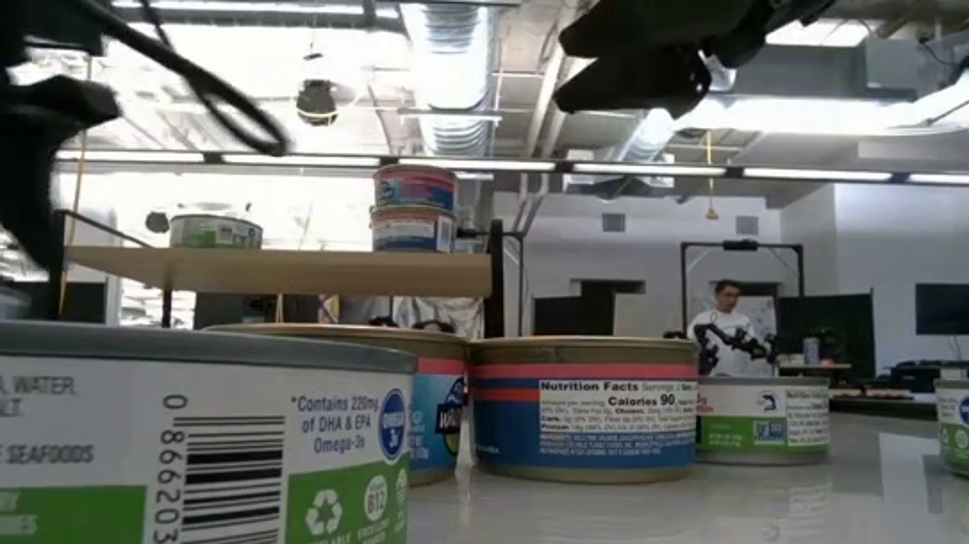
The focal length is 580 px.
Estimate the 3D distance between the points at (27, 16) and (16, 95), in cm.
8.2
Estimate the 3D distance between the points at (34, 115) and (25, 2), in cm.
8.5
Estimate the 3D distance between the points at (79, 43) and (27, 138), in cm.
5.8
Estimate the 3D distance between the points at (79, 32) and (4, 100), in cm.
7.8
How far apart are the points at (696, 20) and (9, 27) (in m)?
0.278
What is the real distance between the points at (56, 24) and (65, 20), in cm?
0.6
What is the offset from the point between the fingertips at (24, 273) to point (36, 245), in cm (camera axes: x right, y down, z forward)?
-0.4, -1.5, 1.3
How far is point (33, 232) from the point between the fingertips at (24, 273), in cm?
2.5
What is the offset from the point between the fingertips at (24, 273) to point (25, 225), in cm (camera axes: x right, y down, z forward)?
-0.8, -2.5, 1.2
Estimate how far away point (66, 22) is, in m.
0.242
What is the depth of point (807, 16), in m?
0.310
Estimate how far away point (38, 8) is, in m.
0.228
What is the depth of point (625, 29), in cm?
25.9
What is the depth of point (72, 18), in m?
0.244
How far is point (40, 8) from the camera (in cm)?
22.9
